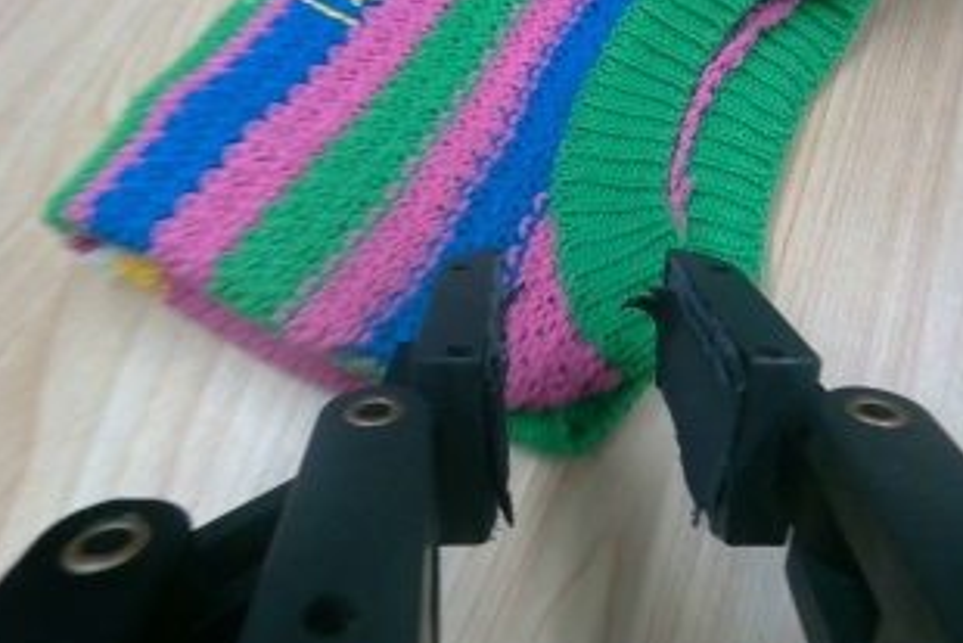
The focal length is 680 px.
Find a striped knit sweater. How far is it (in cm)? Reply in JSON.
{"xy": [439, 100], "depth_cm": 14.8}
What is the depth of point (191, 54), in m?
0.157
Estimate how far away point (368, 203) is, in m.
0.137
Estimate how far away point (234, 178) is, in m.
0.142
